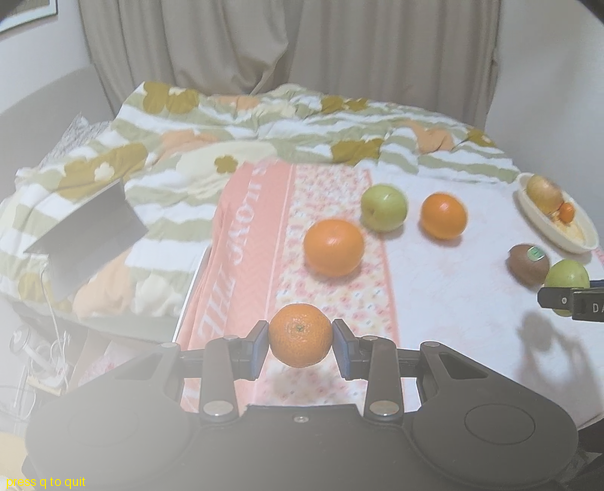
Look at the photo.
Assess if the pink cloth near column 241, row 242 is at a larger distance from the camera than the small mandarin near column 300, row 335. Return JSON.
{"value": true}
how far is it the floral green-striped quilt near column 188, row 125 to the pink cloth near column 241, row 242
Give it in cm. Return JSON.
{"value_cm": 78.1}
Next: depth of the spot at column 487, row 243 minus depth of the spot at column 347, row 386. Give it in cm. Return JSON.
{"value_cm": 10.6}
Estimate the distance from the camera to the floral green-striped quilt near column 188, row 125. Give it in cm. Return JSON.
{"value_cm": 83.8}
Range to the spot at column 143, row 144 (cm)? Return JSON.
{"value_cm": 76.3}
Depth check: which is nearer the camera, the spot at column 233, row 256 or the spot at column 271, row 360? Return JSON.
{"value": "spot at column 271, row 360"}
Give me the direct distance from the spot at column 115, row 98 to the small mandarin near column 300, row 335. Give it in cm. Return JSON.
{"value_cm": 171.0}
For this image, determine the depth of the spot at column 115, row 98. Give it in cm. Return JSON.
{"value_cm": 110.4}
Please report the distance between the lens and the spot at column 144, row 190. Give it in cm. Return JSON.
{"value_cm": 67.7}
